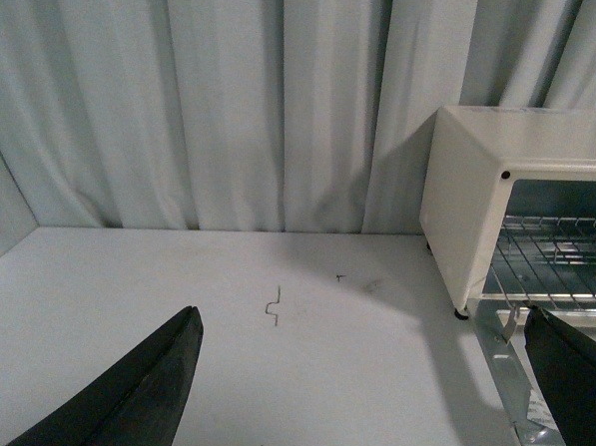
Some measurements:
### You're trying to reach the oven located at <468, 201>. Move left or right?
Right.

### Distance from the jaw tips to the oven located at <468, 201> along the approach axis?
0.288 m.

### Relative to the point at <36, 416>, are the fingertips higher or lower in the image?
Higher.

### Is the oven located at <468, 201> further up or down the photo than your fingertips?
Up.

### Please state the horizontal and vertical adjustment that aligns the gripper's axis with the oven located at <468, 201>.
0.145 m right; 0.112 m down.

